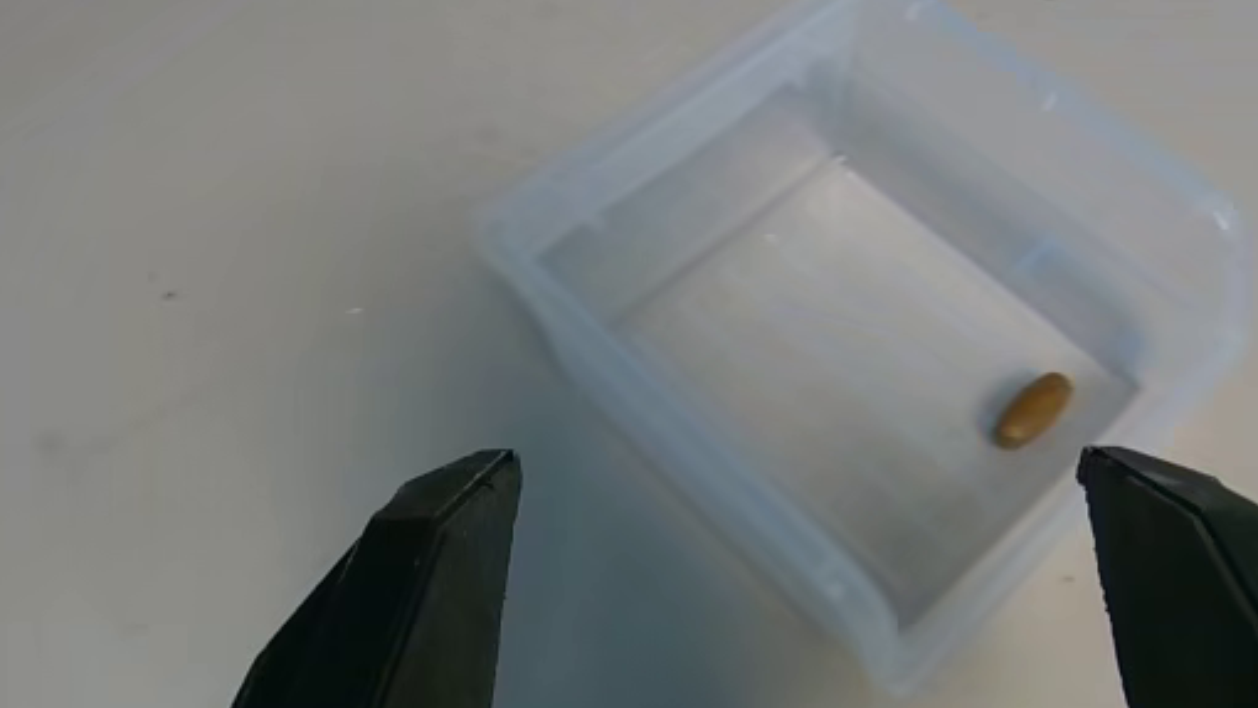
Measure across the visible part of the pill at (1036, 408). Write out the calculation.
Actual span ≈ 2.1 cm
Opposite edges: (1000, 445), (1066, 378)
Span in pixels = √((1066 − 1000)² + (445 − 378)²) = 94 px
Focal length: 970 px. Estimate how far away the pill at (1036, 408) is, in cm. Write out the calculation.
Distance from the camera = focal length × actual span ÷ span in pixels = 970 × 2.1 ÷ 94 = 21.7 cm
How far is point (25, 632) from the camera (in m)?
0.189
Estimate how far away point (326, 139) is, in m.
0.249
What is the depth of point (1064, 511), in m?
0.201
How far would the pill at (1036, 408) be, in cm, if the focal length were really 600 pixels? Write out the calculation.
Distance from the camera = focal length × actual span ÷ span in pixels = 600 × 2.1 ÷ 94 = 13.4 cm
